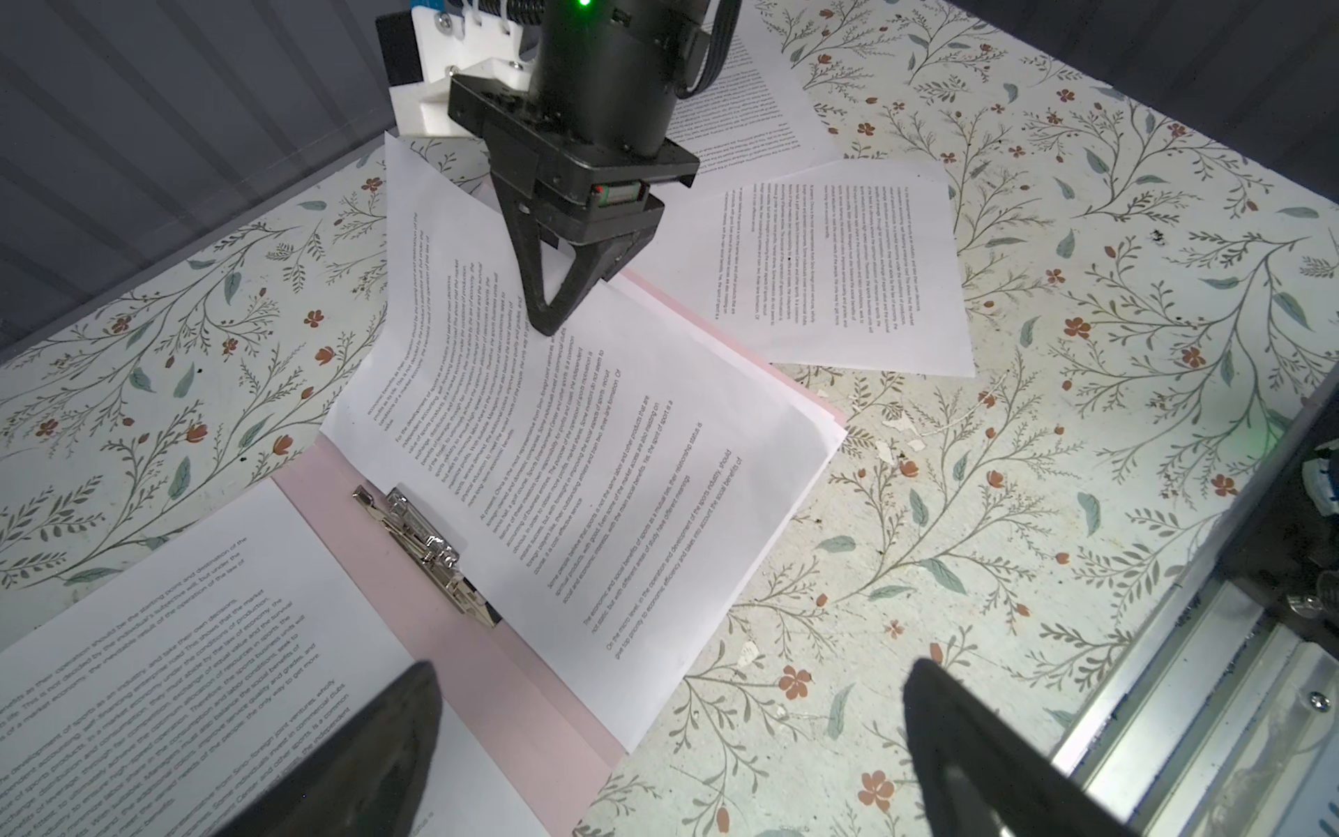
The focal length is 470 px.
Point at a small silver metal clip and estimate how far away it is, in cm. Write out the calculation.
Position in the image: (406, 524)
Opposite edges: (388, 505), (497, 623)
Apparent size = √((497 − 388)² + (623 − 505)²) = 161 px
Physical size ≈ 11.0 cm
Distance = focal length × physical size ÷ apparent size = 470 × 11.0 ÷ 161 = 32.1 cm
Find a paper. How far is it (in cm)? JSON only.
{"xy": [183, 684], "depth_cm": 27.1}
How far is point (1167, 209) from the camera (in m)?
0.398
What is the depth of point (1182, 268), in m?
0.376
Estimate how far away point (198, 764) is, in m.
0.257
